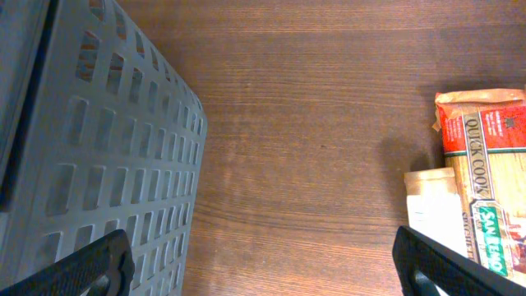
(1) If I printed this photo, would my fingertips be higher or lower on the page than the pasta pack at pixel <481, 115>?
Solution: Lower.
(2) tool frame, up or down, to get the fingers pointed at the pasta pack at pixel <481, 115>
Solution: Down.
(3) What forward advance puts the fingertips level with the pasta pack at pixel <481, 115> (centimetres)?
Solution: About 20.5 cm.
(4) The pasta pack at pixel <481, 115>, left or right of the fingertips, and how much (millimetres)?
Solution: 238 mm to the right.
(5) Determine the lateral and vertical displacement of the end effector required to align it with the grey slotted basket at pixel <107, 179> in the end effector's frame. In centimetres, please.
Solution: 10.1 cm to the left, 2.2 cm down.
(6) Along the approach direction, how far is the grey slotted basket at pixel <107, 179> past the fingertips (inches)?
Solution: About 2.9 in.
